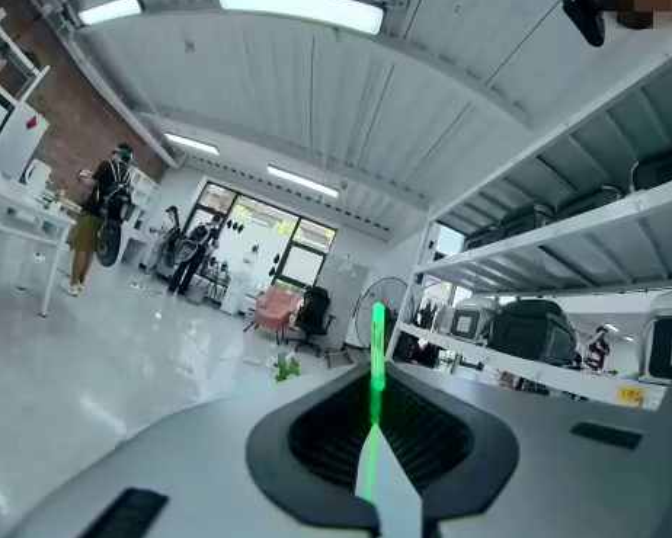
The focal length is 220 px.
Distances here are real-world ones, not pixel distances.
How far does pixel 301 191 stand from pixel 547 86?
14.086 feet

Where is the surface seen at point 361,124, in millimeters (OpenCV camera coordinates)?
(243, -1613, 2143)

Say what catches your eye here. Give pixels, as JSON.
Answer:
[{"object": "green stick", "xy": [376, 380]}]

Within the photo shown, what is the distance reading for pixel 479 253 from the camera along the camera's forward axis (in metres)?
0.85

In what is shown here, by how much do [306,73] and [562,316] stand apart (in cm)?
267.0

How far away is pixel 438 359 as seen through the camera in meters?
4.40

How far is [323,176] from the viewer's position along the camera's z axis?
357.9 centimetres

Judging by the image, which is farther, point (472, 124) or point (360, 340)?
point (360, 340)

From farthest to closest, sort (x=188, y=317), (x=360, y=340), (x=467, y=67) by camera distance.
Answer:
(x=360, y=340), (x=188, y=317), (x=467, y=67)

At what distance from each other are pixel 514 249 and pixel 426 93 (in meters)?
1.66

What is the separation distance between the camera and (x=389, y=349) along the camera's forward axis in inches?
59.89

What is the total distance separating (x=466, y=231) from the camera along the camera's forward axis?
5.112 ft

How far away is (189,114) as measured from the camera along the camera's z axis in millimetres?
2888

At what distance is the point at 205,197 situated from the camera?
467.8 cm

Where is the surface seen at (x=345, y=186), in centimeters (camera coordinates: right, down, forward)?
(14.2, -143.7, 368.4)

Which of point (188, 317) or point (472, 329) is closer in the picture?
point (472, 329)

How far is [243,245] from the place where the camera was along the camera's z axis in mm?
4675

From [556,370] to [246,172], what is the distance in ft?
17.61
